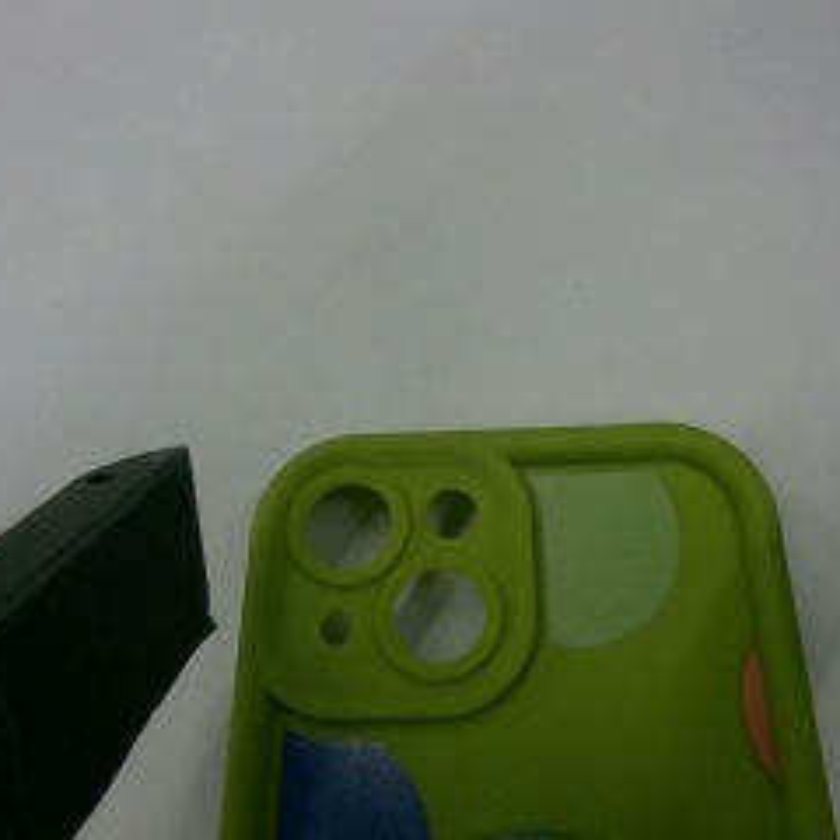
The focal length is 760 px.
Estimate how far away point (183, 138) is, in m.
0.162
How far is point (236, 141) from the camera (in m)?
0.160
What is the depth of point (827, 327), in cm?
13.5
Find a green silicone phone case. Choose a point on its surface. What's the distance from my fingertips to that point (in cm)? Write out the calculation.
Where the fingertips would meet: at (561, 471), depth: about 11.4 cm
Green silicone phone case: at (526, 673), depth: about 10.2 cm
Ahead = object depth - fingertip depth = 10.2 - 11.4 = -1.2 cm
Right of the fingertips: about -0.6 cm
Down from the fingertips: about 2.6 cm
Total distance = sqrt(ahead^2 + right^2 + down^2) = sqrt((-1.2)^2 + (-0.6)^2 + 2.6^2) = 2.9 cm
